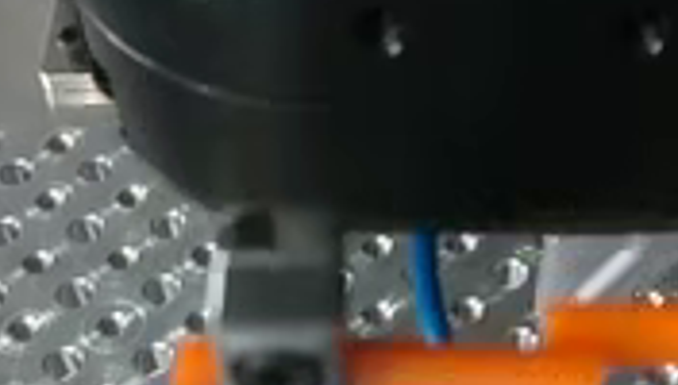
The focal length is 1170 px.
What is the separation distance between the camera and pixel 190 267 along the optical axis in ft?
0.894

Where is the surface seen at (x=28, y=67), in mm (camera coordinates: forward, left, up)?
(327, 84, 34)

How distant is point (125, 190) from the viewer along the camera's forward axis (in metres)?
0.292

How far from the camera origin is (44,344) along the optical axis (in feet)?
0.852

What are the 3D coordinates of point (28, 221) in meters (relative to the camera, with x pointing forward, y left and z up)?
(0.287, 0.075, -0.007)

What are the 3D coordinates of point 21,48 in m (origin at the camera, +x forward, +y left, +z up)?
(0.333, 0.088, 0.040)

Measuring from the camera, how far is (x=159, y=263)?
10.82 inches

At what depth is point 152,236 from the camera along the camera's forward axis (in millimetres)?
281

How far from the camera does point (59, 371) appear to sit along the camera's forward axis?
25.9 centimetres

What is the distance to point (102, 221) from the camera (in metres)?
0.286

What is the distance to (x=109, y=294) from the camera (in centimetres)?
26.9

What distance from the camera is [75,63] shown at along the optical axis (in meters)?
0.317
